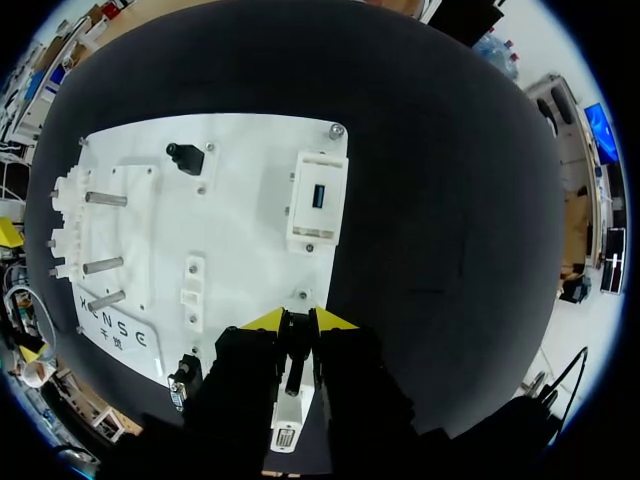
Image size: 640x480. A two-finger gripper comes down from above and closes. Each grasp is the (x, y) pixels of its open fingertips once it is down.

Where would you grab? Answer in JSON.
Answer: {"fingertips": [[274, 195], [357, 206]]}

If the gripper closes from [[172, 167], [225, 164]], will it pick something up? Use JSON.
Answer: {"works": true}

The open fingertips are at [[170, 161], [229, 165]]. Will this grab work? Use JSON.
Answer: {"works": true}

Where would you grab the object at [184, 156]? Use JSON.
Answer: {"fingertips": [[194, 211], [203, 122]]}

